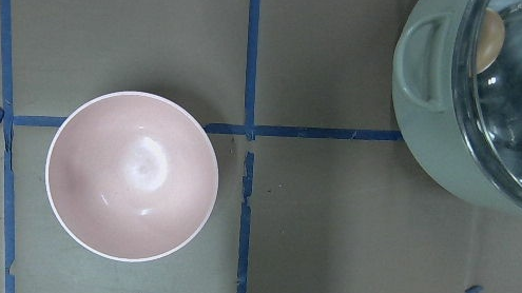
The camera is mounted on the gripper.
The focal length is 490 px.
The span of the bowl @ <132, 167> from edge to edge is 15.1 centimeters.
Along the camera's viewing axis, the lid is 44.4 centimeters out.
